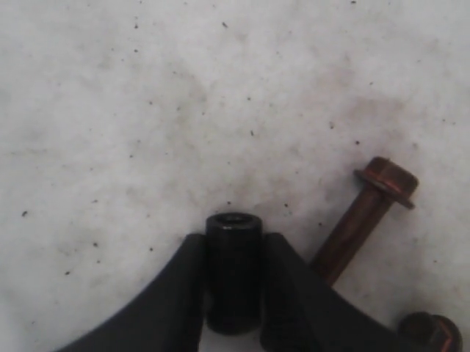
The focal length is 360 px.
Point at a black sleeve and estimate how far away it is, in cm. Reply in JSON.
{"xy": [233, 273], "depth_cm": 10.5}
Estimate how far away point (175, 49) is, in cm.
11.8
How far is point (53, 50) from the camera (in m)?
0.12
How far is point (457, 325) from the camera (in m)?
0.13
